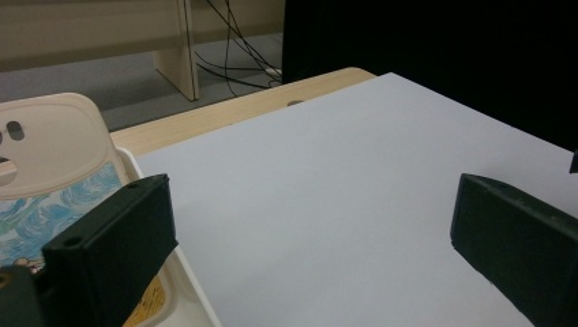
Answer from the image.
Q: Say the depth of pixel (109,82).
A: 1.861 metres
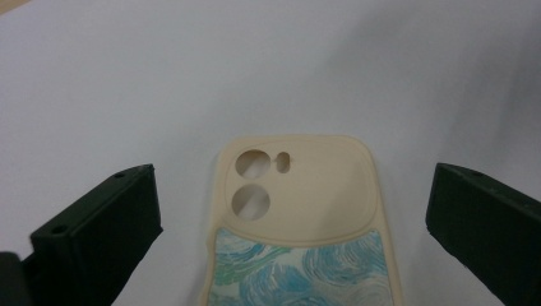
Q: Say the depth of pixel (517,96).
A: 0.179 metres
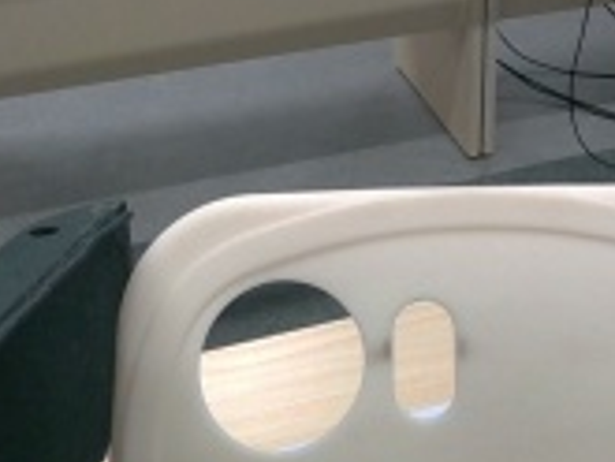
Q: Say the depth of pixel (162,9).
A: 1.552 metres
